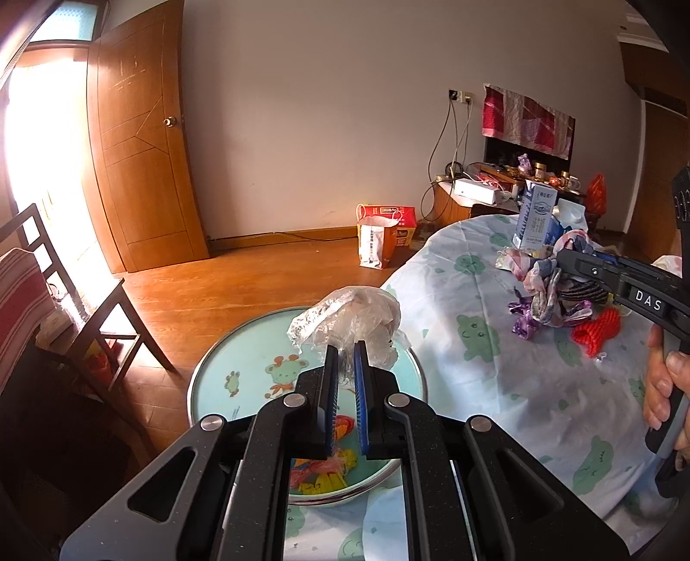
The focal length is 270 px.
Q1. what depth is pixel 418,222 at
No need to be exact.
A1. 181 centimeters

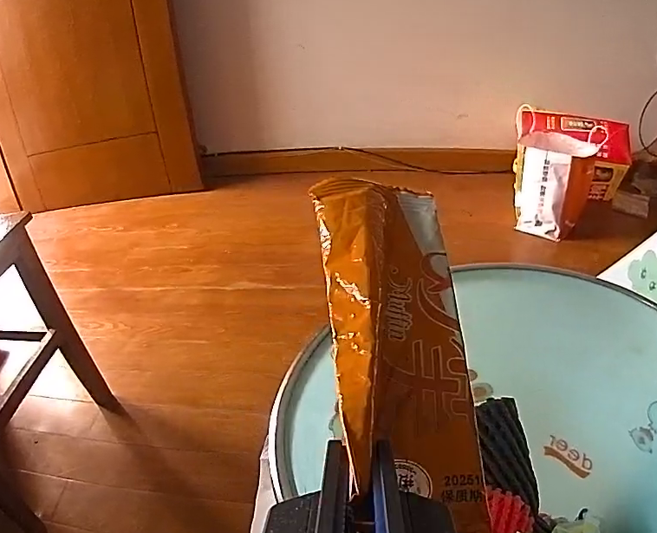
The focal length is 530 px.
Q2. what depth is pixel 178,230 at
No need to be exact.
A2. 160 centimeters

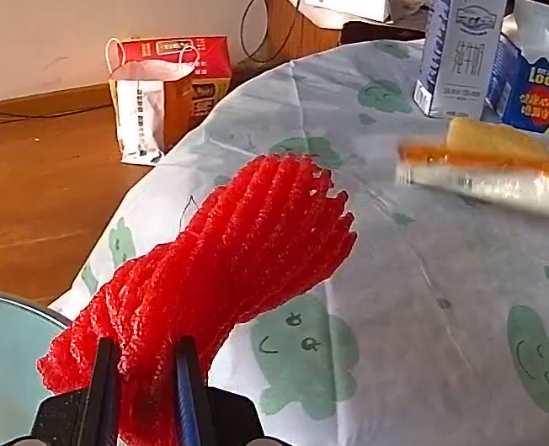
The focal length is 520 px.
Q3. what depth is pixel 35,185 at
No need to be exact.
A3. 130 centimeters

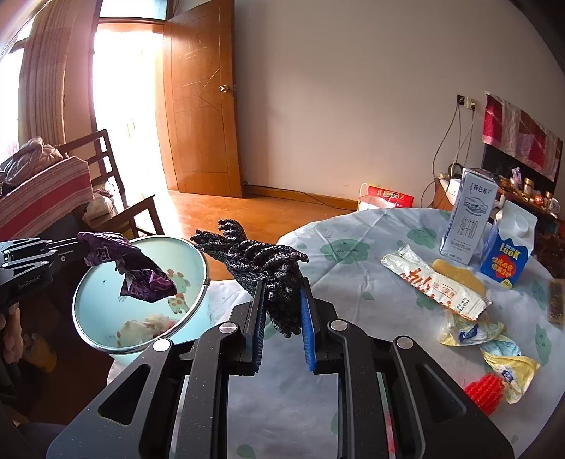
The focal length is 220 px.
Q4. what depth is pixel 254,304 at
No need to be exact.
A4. 9 centimeters

